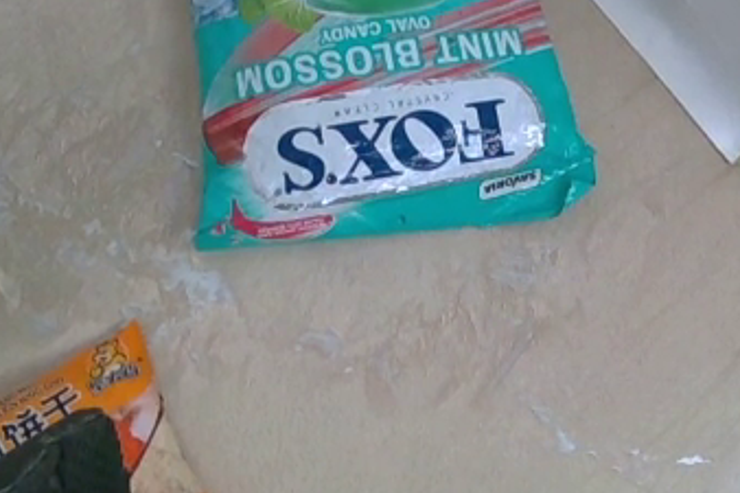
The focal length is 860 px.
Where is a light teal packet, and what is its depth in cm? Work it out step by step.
Pixel: (375, 51)
Opposite edges: (197, 54), (541, 14)
Size in the image = √((541 - 197)² + (54 - 14)²) = 346 px
Physical size ≈ 11.8 cm
Distance from the camera = focal length × physical size / size in the image = 860 × 11.8 / 346 = 29.3 cm
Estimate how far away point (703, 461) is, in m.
0.290
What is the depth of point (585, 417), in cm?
28.9
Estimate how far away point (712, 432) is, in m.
0.293
